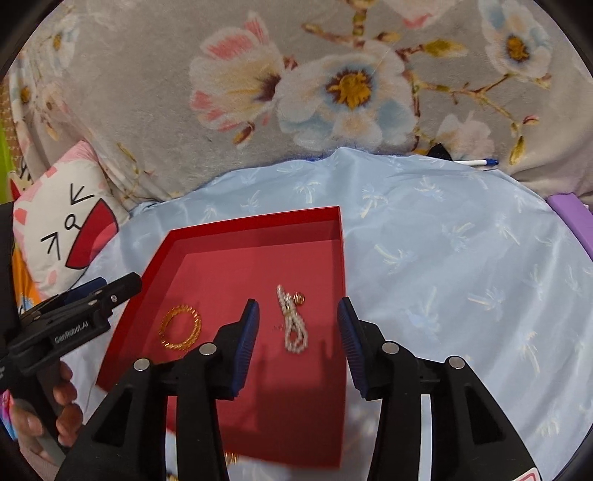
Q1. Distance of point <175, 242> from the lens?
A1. It's about 30.5 cm away.

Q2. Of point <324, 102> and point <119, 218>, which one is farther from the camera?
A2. I'd go with point <119, 218>.

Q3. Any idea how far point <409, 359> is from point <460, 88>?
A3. 38.4 cm

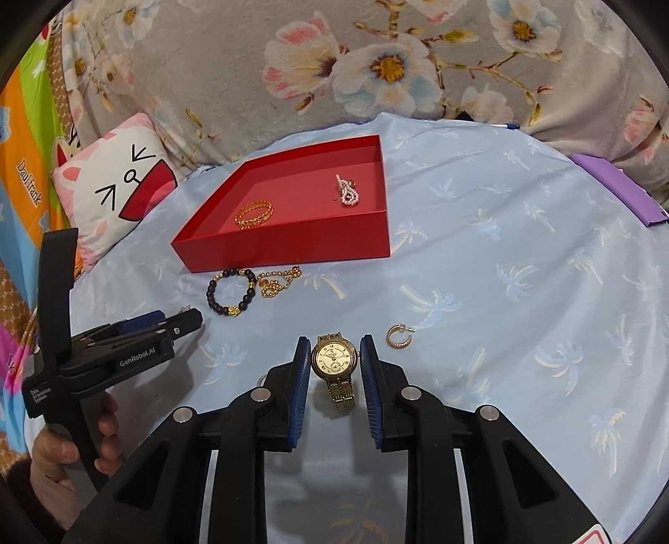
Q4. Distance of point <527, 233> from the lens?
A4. It's about 21.8 cm away.

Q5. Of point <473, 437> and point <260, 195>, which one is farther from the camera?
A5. I'd go with point <260, 195>.

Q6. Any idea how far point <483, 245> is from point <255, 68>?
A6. 55.1 cm

